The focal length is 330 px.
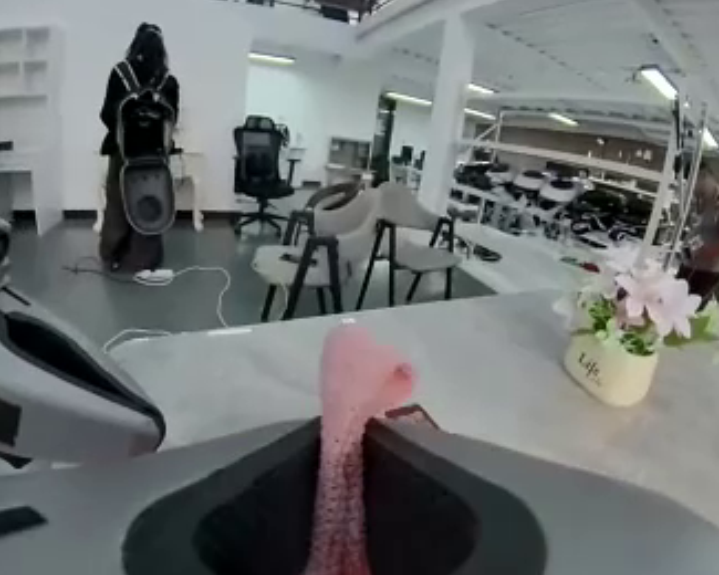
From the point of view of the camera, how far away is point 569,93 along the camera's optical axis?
1971mm

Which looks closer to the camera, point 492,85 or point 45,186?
point 45,186

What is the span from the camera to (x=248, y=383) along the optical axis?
1.162 feet

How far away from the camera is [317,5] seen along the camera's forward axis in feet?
12.50

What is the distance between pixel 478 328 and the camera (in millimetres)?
543

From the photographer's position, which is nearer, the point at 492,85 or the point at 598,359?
the point at 598,359

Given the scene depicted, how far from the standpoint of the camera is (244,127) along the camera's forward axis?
299.5 centimetres

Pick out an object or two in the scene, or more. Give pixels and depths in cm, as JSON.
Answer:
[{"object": "cloth", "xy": [348, 443], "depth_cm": 9.4}]

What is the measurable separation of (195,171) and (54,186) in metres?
1.45

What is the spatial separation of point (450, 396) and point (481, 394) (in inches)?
1.67

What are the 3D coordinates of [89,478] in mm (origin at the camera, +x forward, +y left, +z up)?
(50, 52, -39)

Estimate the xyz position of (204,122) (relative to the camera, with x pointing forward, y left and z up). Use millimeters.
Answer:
(2870, 1539, 1618)

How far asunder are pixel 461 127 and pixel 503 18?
143.8 cm

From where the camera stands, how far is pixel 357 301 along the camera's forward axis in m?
2.05

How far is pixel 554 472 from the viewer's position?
64mm

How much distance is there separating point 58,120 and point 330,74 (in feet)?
12.04

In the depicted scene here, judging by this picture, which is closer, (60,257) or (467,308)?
(467,308)

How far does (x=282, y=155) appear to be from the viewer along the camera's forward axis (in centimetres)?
339.8
